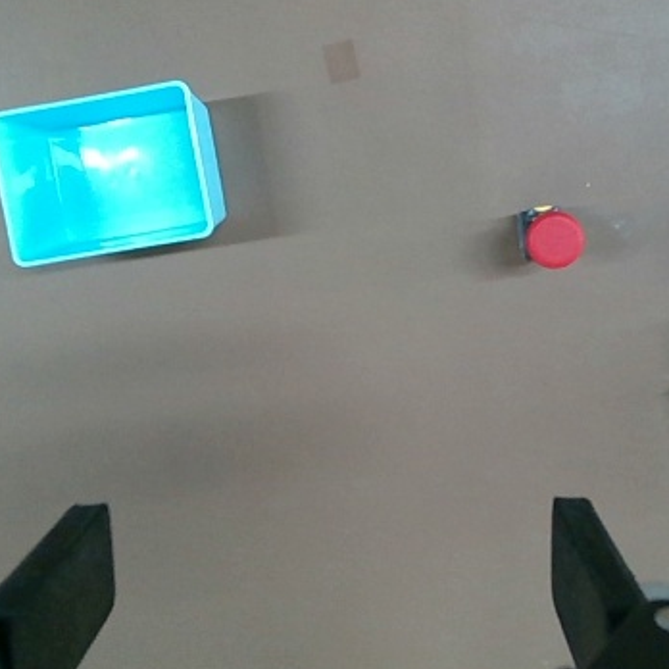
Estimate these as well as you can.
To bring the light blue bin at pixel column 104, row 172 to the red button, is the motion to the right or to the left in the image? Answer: right
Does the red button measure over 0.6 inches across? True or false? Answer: true
